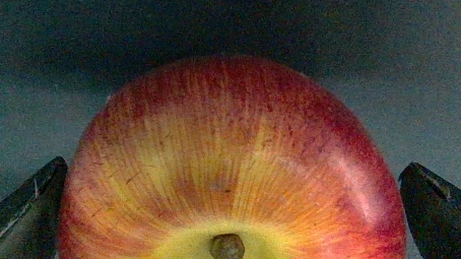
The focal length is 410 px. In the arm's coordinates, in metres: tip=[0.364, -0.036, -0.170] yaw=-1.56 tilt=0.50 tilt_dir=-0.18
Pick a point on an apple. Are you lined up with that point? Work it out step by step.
Apple: at (232, 195)
Where the gripper would land: (232, 174)
Error right in the image ≈ -0.005 m
Error up in the image ≈ 0.004 m
Image right, in the arm's axes = (cos(yaw), sin(yaw)) = (cos(-1.56), sin(-1.56)) = (0.011, -1.000)
Image up, in the arm's axes = (-sin(yaw), cos(yaw)) = (1.000, 0.011)
Move = error right × image right + error up × image up = -0.005 × (0.011, -1.000) + 0.004 × (1.000, 0.011) = (0.004, 0.005) m
Goal = tip + move = (0.364, -0.036) + (0.004, 0.005) = (0.368, -0.031) m
Length of the move = √(0.004² + 0.005²) = 0.006 m
Lined up (within 0.02 m)? 0.006 < 0.02, so yes
